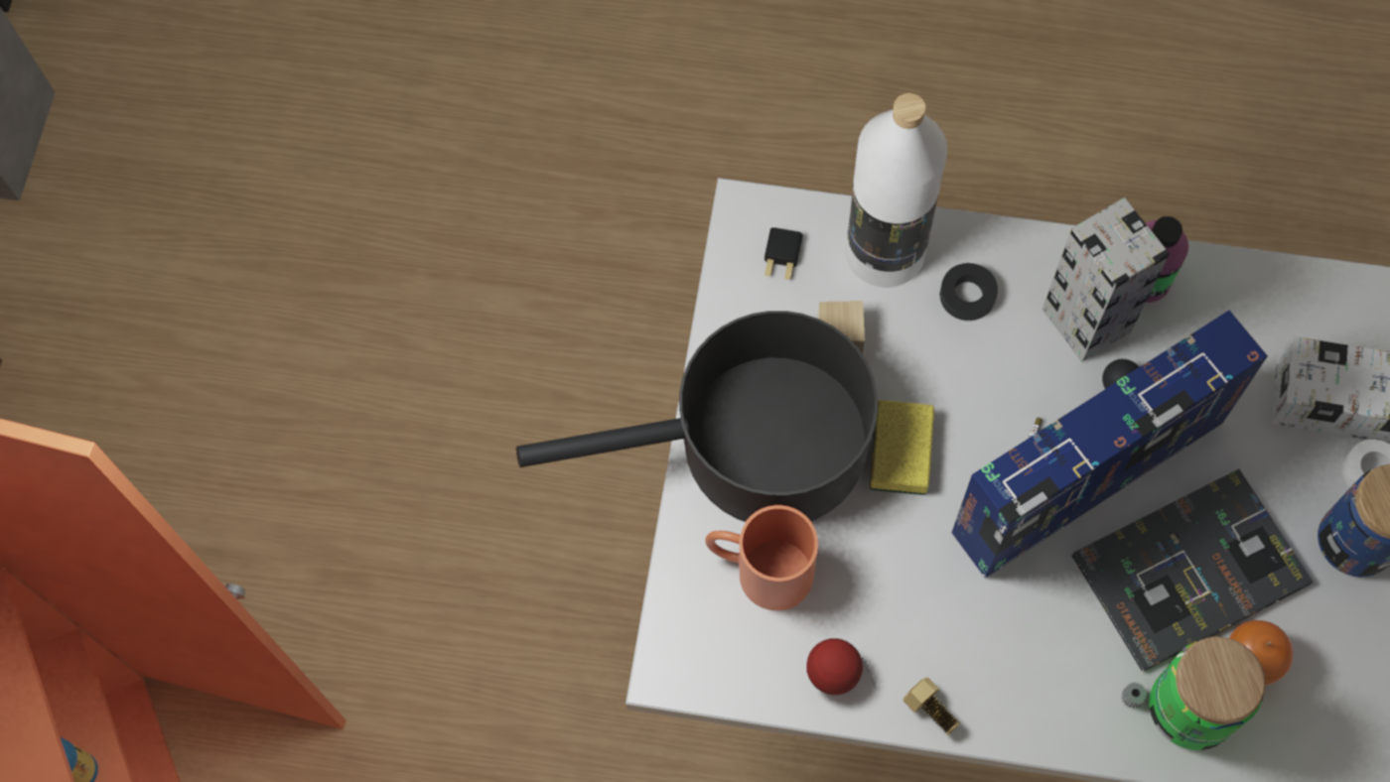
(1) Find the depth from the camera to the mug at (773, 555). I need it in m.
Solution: 1.95
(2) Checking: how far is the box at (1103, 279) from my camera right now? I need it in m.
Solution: 1.86
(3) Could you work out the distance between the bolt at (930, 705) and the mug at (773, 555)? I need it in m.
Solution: 0.22
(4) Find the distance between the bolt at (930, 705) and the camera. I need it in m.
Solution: 1.87
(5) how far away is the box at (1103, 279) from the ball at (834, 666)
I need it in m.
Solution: 0.47
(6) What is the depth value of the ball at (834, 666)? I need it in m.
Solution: 1.85
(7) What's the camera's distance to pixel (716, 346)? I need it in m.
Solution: 1.95
